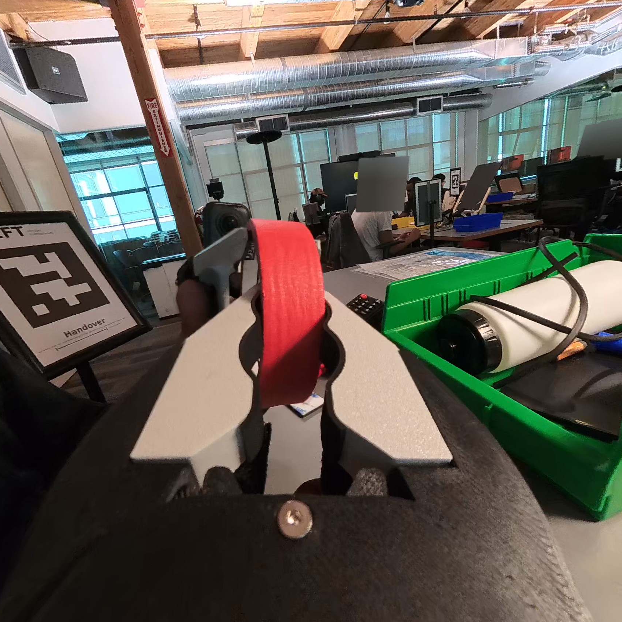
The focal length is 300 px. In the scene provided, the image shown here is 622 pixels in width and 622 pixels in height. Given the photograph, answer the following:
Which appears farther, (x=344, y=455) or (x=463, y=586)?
(x=344, y=455)

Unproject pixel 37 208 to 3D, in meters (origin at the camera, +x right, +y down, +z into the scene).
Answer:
(-2.593, -0.967, 2.674)

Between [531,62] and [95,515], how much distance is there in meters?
7.60

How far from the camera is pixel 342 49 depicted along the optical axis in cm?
444.6

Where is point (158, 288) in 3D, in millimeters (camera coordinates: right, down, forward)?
(-2002, -293, 3755)

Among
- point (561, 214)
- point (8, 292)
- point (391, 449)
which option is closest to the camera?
point (391, 449)

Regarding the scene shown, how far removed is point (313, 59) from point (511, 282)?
4927 millimetres

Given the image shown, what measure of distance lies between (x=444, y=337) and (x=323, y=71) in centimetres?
504.4

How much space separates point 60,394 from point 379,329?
0.41 metres

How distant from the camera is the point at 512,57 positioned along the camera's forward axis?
4.79 meters

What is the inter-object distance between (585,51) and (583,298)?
7368 mm

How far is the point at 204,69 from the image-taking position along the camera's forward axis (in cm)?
372.2

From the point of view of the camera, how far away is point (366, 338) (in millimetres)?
102

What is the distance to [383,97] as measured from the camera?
16.728 ft

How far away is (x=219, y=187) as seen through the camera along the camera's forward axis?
4.60m

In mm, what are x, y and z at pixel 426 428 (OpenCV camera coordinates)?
(28, 29, 73)

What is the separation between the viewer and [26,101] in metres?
2.86

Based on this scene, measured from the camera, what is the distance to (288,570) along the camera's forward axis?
4.4 cm

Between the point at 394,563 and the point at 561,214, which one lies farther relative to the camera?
the point at 561,214

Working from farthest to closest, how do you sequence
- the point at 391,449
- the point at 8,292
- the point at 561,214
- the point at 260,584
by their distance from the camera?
the point at 561,214 → the point at 8,292 → the point at 391,449 → the point at 260,584

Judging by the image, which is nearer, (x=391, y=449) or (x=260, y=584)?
(x=260, y=584)

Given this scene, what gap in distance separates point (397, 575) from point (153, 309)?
185.52 inches

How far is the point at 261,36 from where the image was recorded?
3844 millimetres
